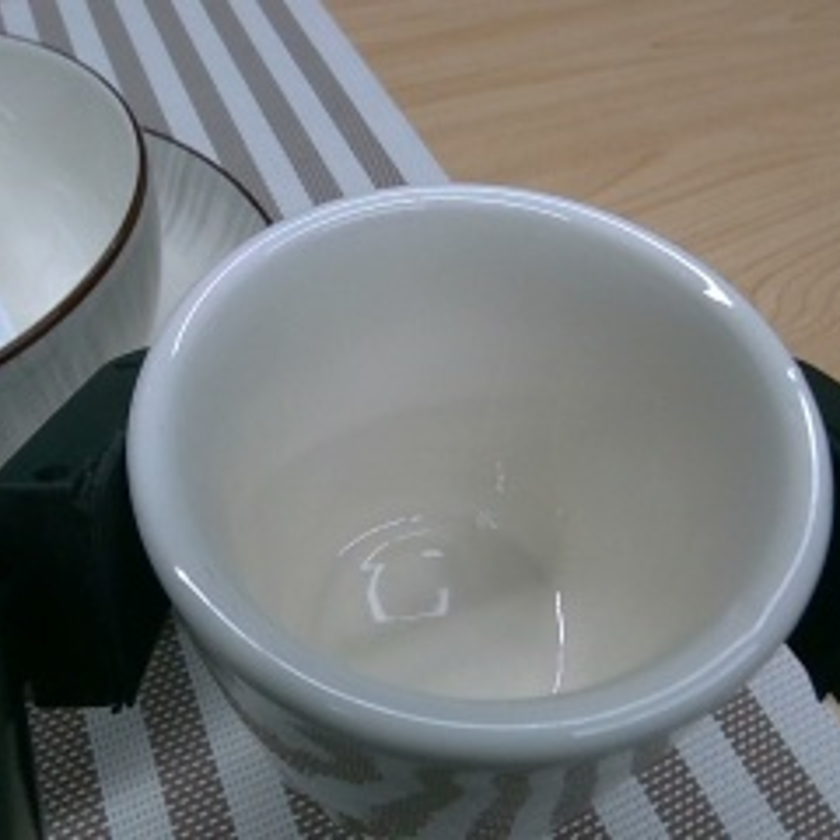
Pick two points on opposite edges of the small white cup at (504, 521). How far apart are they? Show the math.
Physical size ~ 7.0 cm
Edges: (287, 220), (664, 742)
Size in the image = sqrt((664 - 287)**2 + (742 - 220)**2) = 644 px
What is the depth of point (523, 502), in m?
0.125
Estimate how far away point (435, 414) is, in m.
0.118
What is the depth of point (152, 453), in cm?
7.6
